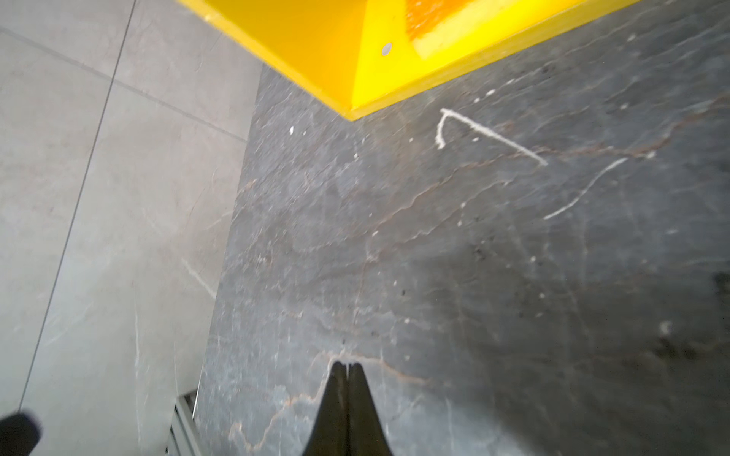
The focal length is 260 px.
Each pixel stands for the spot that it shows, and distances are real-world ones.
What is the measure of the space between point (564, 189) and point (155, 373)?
561mm

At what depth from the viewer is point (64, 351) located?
347mm

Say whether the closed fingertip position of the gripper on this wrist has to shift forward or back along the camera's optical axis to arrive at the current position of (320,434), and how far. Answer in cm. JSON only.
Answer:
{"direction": "back", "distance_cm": 3.4}

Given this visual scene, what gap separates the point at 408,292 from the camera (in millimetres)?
155

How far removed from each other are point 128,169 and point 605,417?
1.776ft

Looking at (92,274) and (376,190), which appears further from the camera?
(92,274)

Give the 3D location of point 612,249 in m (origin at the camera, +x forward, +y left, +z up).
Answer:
(0.096, -0.099, -0.008)

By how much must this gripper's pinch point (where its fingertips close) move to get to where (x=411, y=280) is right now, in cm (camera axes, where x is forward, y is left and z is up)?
(6.0, -3.9, 2.0)

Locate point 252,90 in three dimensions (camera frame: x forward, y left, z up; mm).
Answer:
(519, 196, 262)

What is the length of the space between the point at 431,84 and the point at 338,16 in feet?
0.320

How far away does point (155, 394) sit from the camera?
0.414m

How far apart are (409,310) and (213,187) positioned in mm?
444

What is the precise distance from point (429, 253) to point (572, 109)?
0.090 m

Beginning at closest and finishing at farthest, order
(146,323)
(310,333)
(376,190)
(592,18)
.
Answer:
(592,18) → (376,190) → (310,333) → (146,323)

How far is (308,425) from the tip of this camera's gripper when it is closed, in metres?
0.139

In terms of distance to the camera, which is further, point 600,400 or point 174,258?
point 174,258

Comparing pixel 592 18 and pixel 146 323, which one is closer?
pixel 592 18

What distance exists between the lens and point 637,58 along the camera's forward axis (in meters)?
0.102

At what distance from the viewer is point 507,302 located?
117 millimetres

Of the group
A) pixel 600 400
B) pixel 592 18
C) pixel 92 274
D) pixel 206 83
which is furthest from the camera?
pixel 206 83

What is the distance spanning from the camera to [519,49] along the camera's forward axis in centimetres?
13.4

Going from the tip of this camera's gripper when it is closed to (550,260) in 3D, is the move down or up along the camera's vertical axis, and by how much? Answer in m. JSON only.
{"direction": "up", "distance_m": 0.038}

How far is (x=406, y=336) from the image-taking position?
15.0 centimetres

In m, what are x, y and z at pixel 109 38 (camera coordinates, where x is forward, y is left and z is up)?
(0.374, 0.350, 0.261)

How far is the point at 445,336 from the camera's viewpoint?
0.134 metres

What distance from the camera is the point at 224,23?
14.5 centimetres

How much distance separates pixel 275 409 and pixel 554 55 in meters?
0.301
